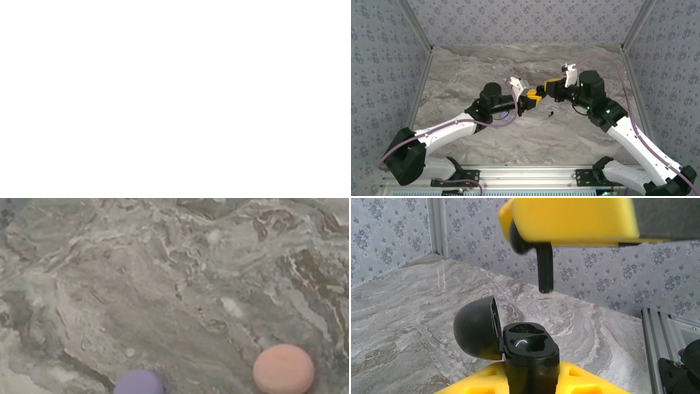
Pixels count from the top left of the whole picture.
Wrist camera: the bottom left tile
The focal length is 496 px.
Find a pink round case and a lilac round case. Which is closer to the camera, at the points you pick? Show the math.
Pink round case: at (283, 371), depth ≈ 40.9 cm
Lilac round case: at (139, 393), depth ≈ 46.1 cm
Comparison: 40.9 < 46.1
Closer: pink round case
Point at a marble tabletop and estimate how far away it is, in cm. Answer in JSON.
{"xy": [201, 246], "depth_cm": 57.2}
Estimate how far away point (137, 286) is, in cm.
57.9
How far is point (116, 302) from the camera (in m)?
0.577
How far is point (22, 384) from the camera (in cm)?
56.1
